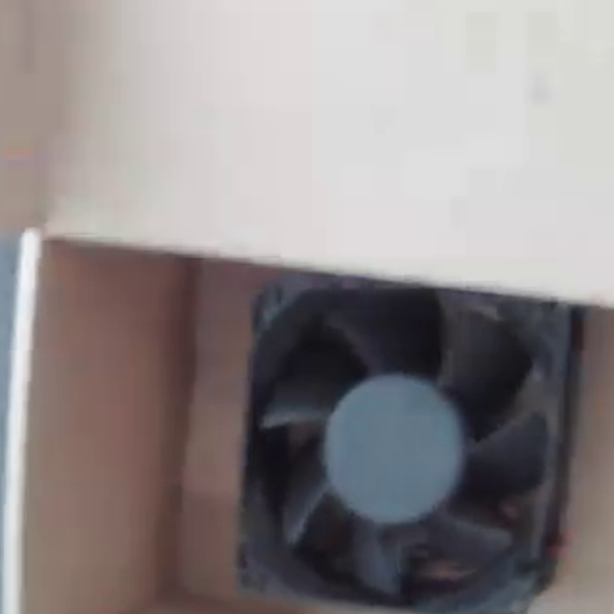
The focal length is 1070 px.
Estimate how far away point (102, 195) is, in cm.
25.5
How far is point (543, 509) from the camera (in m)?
0.301
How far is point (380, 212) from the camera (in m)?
0.227
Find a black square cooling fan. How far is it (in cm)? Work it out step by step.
Pixel: (399, 453)
Opposite edges: (246, 432), (564, 463)
Size in pixels = √((564 − 246)² + (463 − 432)²) = 320 px
Physical size ≈ 9.6 cm
Distance from the camera = focal length × physical size ÷ size in pixels = 1070 × 9.6 ÷ 320 = 32.1 cm
